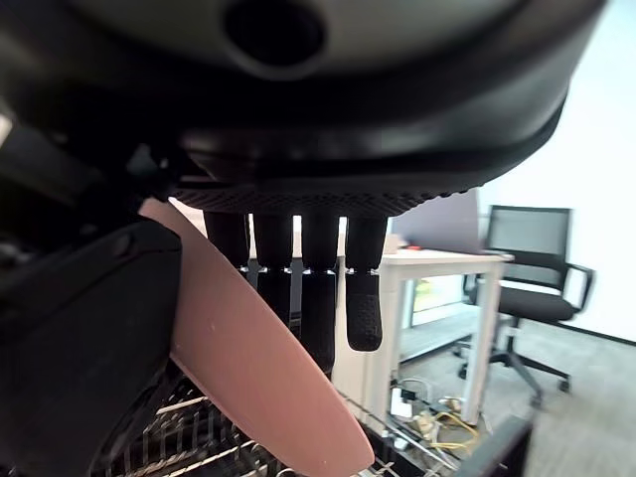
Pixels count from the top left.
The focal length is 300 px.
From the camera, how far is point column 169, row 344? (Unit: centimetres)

7.4

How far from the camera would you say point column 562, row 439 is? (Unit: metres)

1.129

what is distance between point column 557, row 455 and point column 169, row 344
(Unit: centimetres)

151.2

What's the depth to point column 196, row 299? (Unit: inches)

3.1

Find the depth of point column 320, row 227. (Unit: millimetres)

119

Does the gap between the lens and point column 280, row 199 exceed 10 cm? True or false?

false

